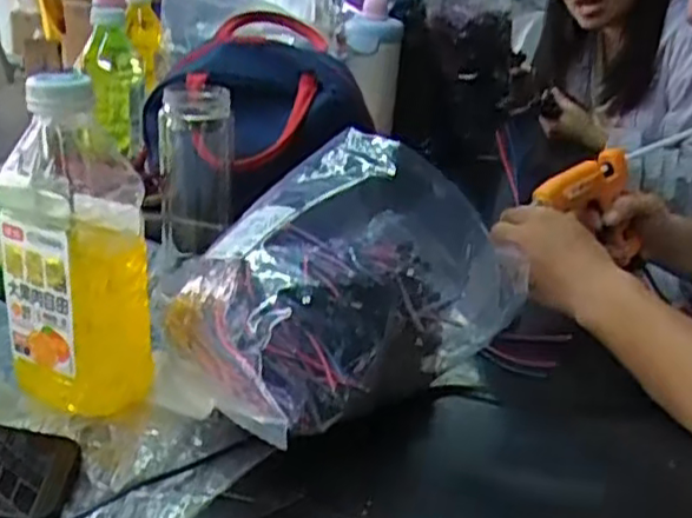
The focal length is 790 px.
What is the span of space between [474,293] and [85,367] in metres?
0.31

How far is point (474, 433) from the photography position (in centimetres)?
56.1

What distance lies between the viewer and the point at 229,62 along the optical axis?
0.84 meters

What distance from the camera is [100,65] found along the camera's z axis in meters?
1.00

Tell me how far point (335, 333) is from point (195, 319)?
9.5cm

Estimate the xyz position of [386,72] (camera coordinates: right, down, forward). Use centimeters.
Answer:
(6.1, -28.6, 120.8)

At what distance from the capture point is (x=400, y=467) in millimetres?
516

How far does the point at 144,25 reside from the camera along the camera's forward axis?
1.33 m

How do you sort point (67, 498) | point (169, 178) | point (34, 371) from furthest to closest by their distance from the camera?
1. point (169, 178)
2. point (34, 371)
3. point (67, 498)

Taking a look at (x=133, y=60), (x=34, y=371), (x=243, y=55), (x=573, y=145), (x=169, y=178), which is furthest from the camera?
(x=573, y=145)

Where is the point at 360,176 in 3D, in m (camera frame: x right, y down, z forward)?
(0.011, -0.065, 0.616)

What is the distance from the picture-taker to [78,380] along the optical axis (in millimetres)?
532

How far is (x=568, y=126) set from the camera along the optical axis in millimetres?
1443

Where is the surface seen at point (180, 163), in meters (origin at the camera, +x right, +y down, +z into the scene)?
(-0.153, -0.089, 0.724)

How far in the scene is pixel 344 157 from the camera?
62.9 cm

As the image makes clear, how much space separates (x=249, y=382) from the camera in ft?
1.53

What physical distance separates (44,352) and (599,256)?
43.3 centimetres

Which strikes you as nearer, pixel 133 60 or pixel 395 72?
pixel 133 60

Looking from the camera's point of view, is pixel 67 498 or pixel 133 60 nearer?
pixel 67 498

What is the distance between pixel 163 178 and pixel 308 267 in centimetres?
26.1

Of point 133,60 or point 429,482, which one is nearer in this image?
point 429,482

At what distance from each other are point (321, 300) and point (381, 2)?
2.673ft

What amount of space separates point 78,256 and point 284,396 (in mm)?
162
